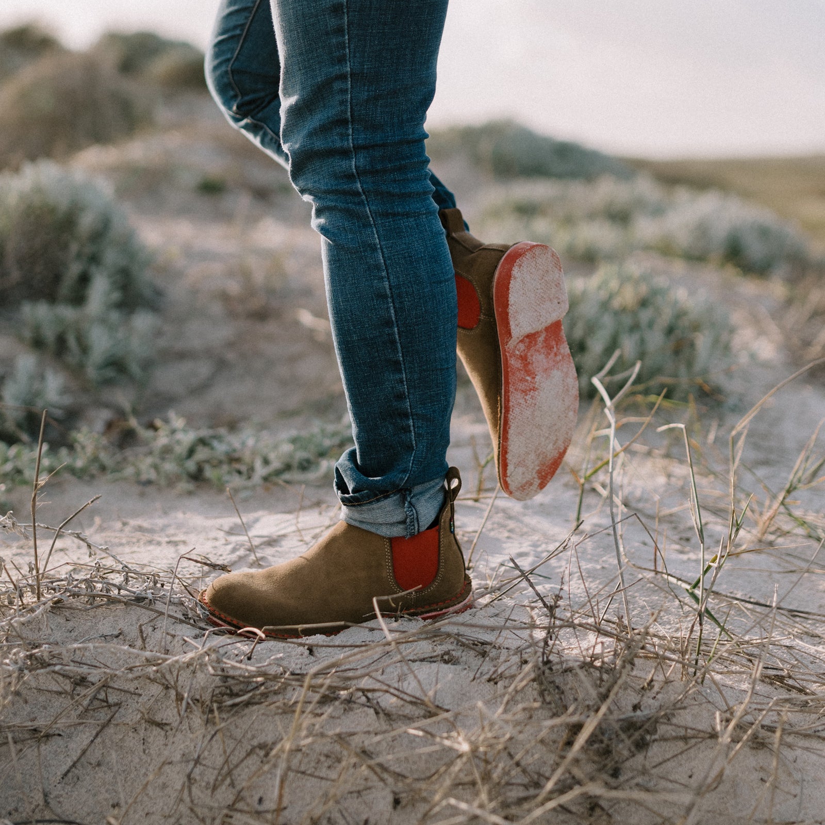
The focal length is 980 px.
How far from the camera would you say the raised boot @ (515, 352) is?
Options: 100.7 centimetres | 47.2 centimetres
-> 100.7 centimetres
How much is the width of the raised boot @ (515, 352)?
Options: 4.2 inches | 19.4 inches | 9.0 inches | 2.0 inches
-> 4.2 inches
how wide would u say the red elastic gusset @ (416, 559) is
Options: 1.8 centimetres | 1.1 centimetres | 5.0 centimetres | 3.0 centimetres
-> 5.0 centimetres
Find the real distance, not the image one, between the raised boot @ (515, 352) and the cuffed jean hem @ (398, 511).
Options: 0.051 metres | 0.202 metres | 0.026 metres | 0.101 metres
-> 0.202 metres
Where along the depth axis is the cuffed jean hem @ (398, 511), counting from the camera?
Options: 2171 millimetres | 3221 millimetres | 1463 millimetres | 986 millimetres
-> 986 millimetres
